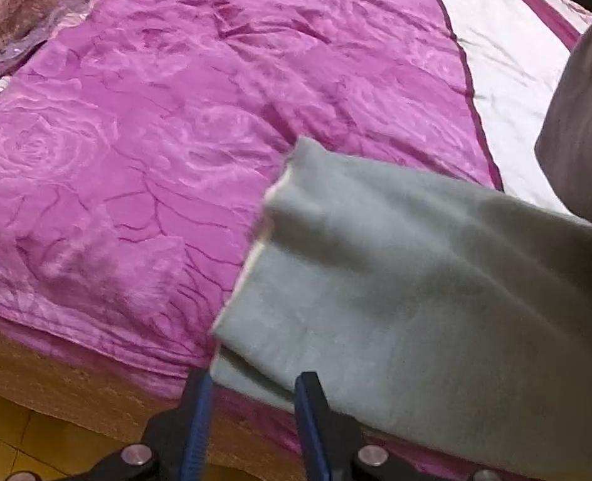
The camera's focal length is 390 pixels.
Q1. The spot at pixel (562, 355) is how far from the camera?
A1. 15.7 cm

Q2. Estimate how far from the lens the spot at pixel (195, 34) is.
A2. 30.5 cm

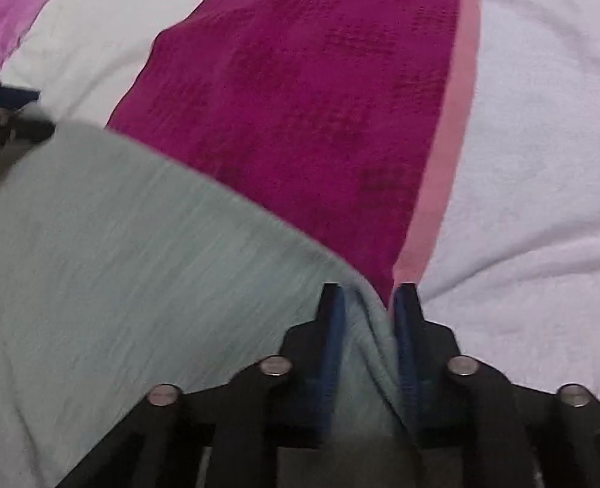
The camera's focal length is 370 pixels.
Q3. The spot at pixel (253, 154) is how far from the camera?
A3. 14.7 cm

Q4. Estimate how far from the lens the spot at pixel (243, 337) is.
A4. 11.6 cm

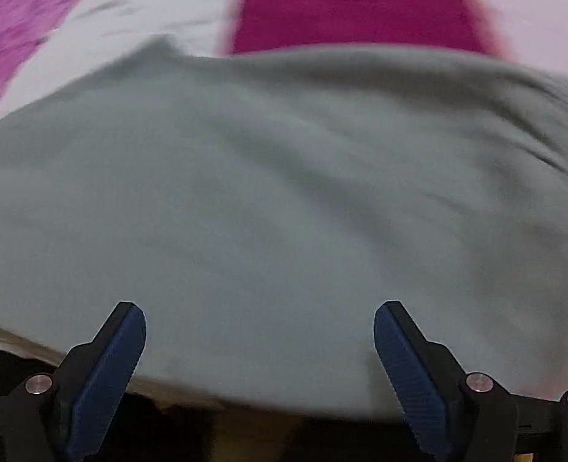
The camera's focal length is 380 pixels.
Q5. The spot at pixel (415, 418) is how far from the camera?
A5. 8.4 cm

Q6. Estimate how far from the lens the spot at pixel (450, 213) is.
A6. 16.4 cm

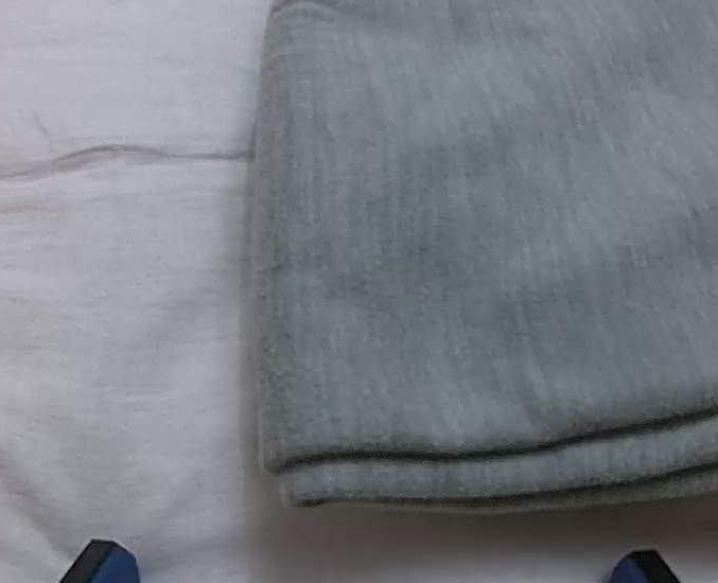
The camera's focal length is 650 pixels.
Q7. The spot at pixel (136, 515) is how far from the camera?
A7. 9.8 cm

Q8. Estimate how far from the lens the spot at pixel (628, 143) is.
A8. 12.6 cm

